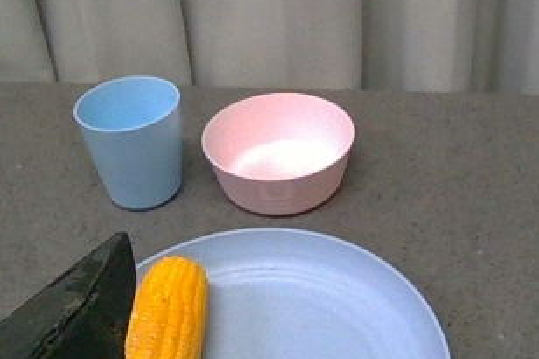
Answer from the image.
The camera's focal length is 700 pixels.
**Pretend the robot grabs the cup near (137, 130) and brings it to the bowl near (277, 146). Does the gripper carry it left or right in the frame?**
Right

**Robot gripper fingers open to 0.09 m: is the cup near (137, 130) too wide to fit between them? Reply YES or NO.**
NO

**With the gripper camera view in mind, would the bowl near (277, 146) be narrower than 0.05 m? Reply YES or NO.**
NO

